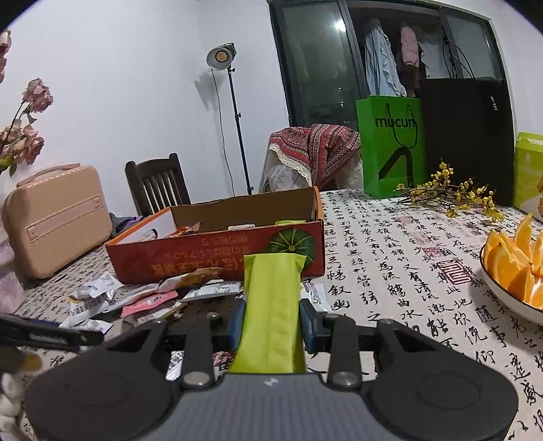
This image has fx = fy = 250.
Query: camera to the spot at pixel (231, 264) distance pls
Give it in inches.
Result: 12.4 inches
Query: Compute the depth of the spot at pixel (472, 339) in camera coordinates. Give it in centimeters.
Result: 15.5 centimeters
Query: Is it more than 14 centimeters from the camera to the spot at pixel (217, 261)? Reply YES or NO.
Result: YES
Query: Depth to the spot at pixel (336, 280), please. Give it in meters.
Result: 0.293 meters
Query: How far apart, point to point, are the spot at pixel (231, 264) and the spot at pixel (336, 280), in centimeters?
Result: 13.0 centimeters
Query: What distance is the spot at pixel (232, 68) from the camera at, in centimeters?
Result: 153.6 centimeters
